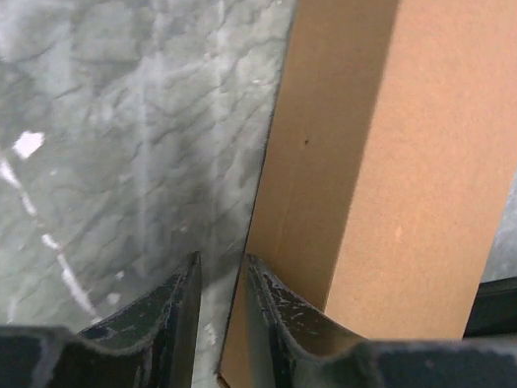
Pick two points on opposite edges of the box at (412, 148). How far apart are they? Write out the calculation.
Actual size ≈ 10.3 cm
Opposite edges: (273, 119), (514, 170)
Apparent size = √((514 − 273)² + (170 − 119)²) = 246 px
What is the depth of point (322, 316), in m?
0.091
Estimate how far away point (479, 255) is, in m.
0.162
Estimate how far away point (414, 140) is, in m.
0.125
